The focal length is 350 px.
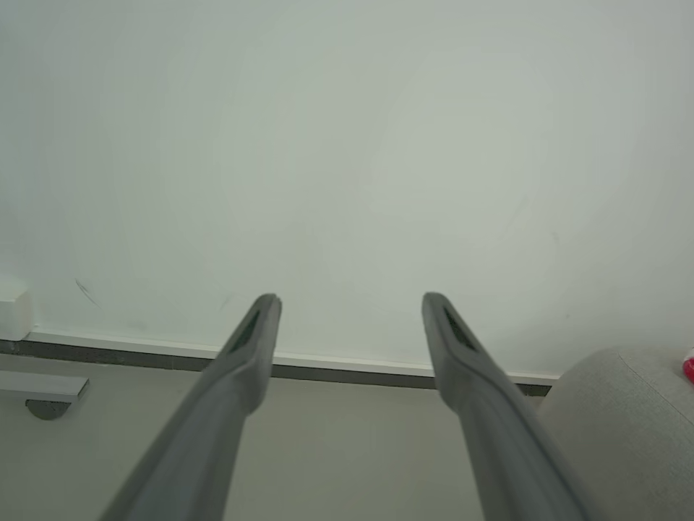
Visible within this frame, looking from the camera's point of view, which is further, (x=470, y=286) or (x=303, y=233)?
(x=470, y=286)

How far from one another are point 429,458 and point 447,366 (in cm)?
72.5

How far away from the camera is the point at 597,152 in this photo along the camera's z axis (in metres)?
0.65

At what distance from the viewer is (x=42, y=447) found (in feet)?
1.74

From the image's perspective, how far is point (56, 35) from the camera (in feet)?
1.58

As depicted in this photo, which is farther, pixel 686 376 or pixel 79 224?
pixel 79 224

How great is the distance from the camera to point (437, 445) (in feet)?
2.36

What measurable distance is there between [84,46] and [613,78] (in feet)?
2.75

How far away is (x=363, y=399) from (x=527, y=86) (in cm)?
69.4

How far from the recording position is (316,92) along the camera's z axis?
55.5 cm

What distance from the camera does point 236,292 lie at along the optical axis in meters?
0.68

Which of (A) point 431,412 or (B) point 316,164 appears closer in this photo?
(B) point 316,164

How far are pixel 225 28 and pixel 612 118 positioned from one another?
0.66 metres

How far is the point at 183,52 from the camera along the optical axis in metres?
0.51

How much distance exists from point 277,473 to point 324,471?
87 millimetres

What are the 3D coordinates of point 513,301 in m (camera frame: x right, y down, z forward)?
(0.370, 0.091, 0.774)

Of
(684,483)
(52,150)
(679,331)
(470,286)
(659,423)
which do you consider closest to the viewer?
(684,483)

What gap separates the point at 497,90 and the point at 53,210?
2.532ft

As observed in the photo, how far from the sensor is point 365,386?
2.720 feet

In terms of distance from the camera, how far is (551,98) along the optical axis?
1.963ft

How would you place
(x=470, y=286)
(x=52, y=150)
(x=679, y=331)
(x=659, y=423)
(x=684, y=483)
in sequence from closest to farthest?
(x=684, y=483), (x=659, y=423), (x=52, y=150), (x=470, y=286), (x=679, y=331)

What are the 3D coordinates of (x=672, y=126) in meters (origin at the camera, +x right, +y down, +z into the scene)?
(0.608, -0.250, 0.641)

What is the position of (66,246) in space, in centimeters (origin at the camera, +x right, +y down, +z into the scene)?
(-49.9, -2.6, 60.4)
